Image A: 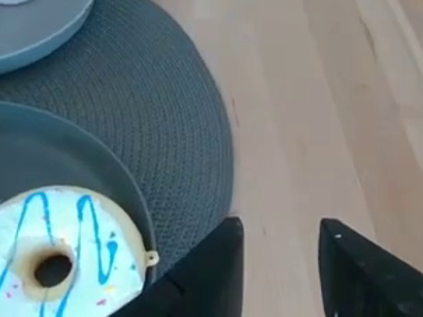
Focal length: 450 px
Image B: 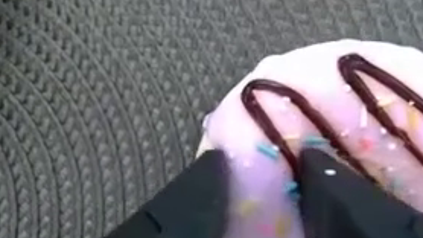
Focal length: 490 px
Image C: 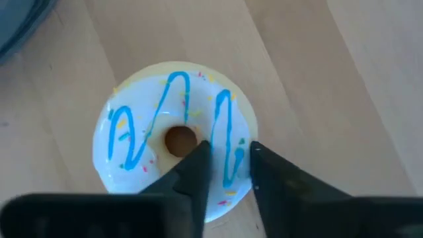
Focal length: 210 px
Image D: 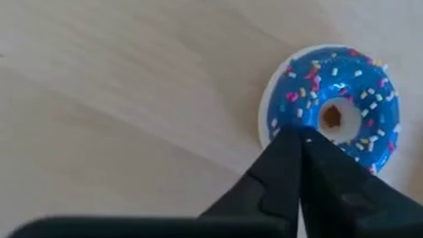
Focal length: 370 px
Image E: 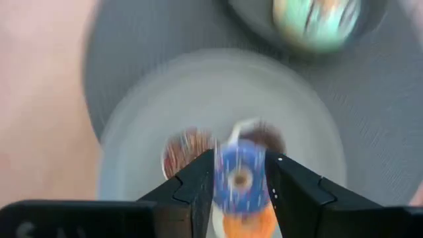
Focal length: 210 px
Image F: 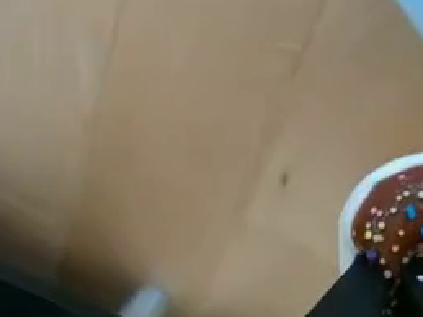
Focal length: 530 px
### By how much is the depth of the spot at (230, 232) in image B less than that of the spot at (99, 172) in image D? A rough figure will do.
21 millimetres

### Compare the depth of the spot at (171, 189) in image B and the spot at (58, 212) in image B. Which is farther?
the spot at (58, 212) in image B

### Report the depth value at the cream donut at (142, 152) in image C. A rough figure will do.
105 millimetres

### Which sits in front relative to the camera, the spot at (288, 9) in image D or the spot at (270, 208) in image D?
the spot at (270, 208) in image D

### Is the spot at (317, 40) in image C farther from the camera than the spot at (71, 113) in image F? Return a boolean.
false

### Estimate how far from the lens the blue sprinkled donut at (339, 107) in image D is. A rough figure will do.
115 millimetres

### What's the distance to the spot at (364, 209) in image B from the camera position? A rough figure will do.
76 millimetres

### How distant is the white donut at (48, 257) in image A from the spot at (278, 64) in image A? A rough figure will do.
210 millimetres

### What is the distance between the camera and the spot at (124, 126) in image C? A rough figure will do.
105 millimetres

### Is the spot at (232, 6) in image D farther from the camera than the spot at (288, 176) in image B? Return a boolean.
true

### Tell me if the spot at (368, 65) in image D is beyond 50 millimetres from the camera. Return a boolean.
true

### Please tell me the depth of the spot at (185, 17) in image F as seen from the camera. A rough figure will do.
136 millimetres

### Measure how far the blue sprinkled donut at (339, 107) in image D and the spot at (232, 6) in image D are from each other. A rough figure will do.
50 millimetres

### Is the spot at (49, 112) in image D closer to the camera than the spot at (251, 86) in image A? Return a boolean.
true

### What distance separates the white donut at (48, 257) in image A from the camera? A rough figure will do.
217 millimetres

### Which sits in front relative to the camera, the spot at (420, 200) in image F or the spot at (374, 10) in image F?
the spot at (420, 200) in image F

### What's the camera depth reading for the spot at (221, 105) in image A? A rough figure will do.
306 millimetres

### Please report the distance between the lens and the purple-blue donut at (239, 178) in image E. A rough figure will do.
140 millimetres

